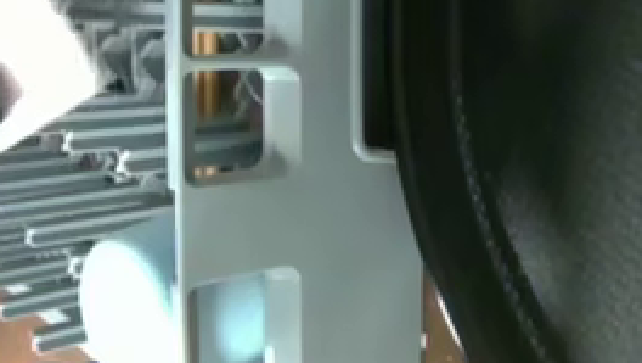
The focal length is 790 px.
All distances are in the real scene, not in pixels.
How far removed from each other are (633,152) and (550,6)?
0.185 feet

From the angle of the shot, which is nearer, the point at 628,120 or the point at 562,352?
the point at 628,120

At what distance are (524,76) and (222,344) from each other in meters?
0.14

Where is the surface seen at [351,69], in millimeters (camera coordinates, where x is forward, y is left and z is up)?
(283, -12, 40)

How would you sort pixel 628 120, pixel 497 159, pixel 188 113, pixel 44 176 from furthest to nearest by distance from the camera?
pixel 44 176, pixel 497 159, pixel 188 113, pixel 628 120

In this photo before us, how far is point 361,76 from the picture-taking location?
0.28 metres

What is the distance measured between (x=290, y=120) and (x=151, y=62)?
204 mm

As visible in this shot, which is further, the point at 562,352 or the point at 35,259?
the point at 35,259

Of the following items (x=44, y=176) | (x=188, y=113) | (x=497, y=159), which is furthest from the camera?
(x=44, y=176)

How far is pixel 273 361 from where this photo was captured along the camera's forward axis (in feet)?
0.98

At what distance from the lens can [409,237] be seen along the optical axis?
31.5 centimetres

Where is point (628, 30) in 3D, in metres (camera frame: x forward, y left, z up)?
(0.229, -0.094, 0.046)

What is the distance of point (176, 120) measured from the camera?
0.25 metres

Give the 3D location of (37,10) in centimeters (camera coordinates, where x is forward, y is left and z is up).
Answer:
(24.4, 8.1, 5.0)

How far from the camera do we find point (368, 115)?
0.29m

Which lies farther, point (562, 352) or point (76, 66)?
point (562, 352)

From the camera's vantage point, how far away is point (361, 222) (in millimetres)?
299

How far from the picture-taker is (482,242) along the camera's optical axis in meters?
0.29

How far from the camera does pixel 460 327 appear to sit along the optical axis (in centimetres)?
28.3

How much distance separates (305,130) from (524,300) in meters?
0.10

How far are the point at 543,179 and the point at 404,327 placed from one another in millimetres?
93

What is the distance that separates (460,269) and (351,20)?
98mm

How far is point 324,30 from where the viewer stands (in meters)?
0.27
